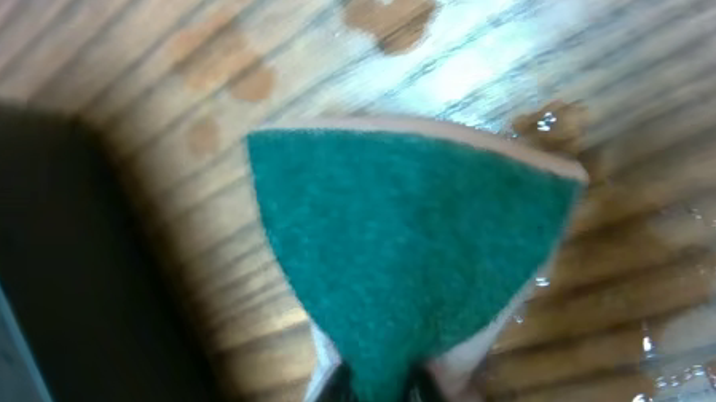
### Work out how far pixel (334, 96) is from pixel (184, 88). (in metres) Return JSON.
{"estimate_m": 0.038}

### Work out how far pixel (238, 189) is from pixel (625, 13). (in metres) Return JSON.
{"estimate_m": 0.087}

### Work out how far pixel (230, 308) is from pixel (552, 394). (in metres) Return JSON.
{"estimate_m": 0.075}

